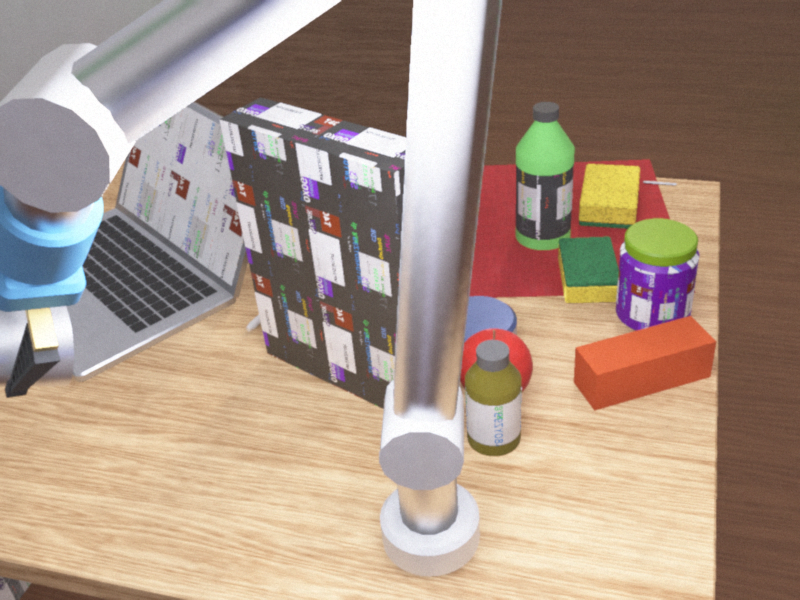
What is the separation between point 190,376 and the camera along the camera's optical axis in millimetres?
1008

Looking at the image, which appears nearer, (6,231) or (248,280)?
(6,231)

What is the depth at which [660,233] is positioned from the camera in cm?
97.7

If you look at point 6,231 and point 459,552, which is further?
point 459,552

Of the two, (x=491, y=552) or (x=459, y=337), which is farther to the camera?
(x=491, y=552)

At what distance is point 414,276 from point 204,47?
0.217 metres

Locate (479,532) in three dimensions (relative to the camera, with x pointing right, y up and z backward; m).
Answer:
(0.069, -0.201, -0.796)

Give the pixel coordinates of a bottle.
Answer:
[493, 401]

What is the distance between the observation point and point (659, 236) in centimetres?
97.3

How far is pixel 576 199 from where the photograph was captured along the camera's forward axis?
1.249 m

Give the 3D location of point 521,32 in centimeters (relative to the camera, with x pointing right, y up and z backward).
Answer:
(51.8, 114.1, -393.0)

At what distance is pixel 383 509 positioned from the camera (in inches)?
31.28

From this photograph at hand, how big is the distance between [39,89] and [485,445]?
55.2 centimetres

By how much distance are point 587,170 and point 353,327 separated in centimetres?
49.7

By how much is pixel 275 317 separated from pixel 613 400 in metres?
0.360

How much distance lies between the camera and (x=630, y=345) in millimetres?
923

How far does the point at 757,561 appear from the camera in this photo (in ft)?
5.611

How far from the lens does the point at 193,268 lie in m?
1.158
